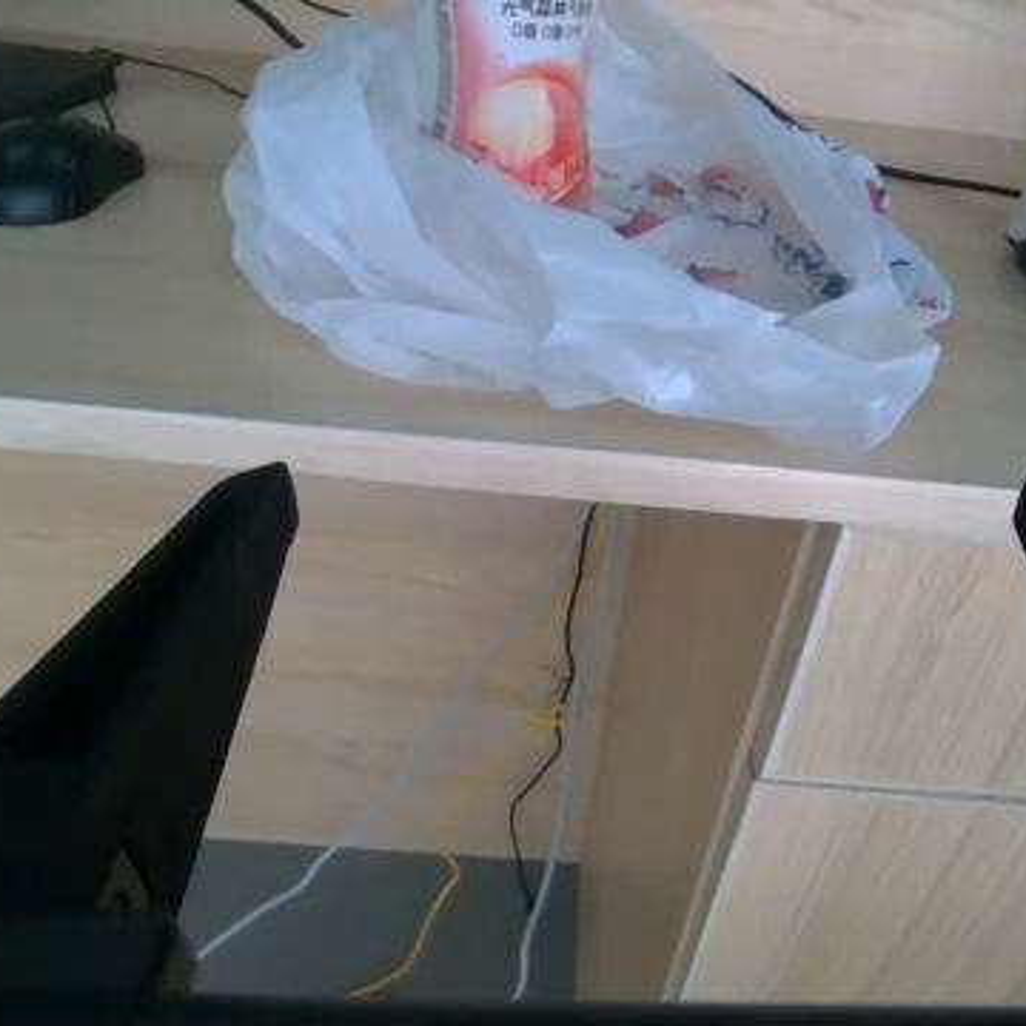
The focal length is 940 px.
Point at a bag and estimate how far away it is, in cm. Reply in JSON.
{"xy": [731, 300], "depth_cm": 23.6}
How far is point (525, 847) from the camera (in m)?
1.18
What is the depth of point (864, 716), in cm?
37.6
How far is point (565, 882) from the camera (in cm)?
116.4
